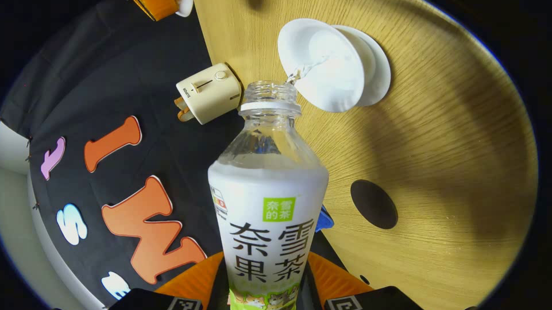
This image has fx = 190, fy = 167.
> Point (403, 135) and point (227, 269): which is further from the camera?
Point (403, 135), by depth.
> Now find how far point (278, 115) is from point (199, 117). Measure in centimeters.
Roughly 45.1 cm in a straight line.
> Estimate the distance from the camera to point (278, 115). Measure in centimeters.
9.1 cm.
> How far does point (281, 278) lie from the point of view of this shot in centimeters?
Roughly 8.2 cm.
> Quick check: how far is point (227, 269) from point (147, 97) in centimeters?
It comes to 57.3 cm.
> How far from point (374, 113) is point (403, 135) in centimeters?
It comes to 4.0 cm.
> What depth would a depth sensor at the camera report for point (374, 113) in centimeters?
Somewhere near 16.8 cm.
